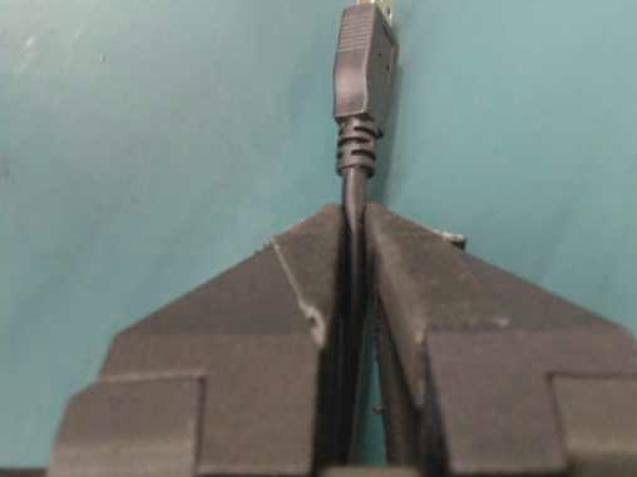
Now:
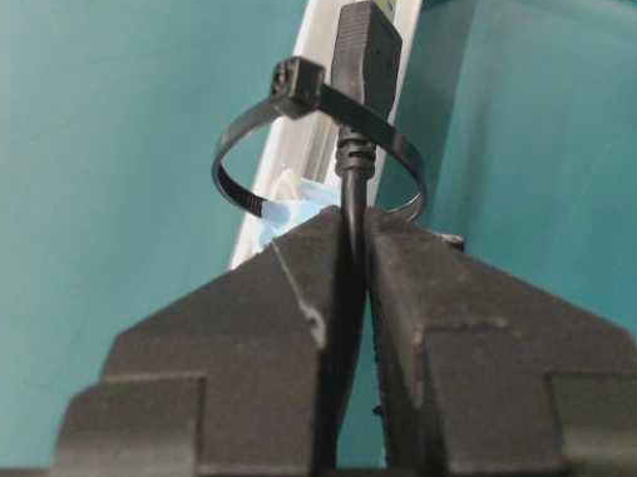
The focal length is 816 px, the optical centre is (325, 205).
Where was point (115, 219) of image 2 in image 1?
hidden
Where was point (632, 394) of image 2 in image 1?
on the gripper
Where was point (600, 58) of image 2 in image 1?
out of view
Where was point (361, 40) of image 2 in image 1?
moved
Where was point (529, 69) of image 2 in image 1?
out of view
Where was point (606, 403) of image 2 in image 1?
on the gripper
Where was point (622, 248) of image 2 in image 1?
out of view
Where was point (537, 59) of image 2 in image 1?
out of view
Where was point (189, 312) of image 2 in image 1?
on the gripper
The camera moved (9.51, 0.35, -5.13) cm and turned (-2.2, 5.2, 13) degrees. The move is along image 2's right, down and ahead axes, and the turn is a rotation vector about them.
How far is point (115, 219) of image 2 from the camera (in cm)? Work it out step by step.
Match in image 1: hidden, so can't triangulate
Depth by eye ≈ 21.2 cm
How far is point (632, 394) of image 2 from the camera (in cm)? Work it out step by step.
Match in image 1: it moves with the camera, so can't triangulate
Depth by eye ≈ 7.2 cm
